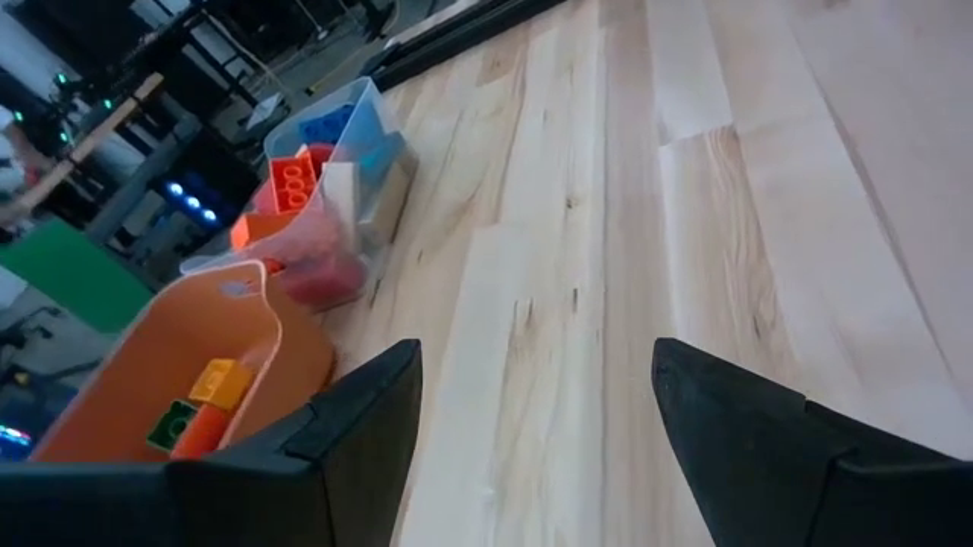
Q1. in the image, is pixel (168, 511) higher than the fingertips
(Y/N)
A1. N.

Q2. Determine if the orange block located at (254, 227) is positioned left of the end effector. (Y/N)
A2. Y

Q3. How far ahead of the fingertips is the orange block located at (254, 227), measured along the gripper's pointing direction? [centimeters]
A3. I'd say 24.1 cm.

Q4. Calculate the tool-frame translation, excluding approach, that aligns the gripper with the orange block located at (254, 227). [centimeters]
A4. The gripper should go 17.8 cm left and 2.9 cm down.

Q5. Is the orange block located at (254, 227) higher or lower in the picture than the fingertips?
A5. The orange block located at (254, 227) is higher in the picture.

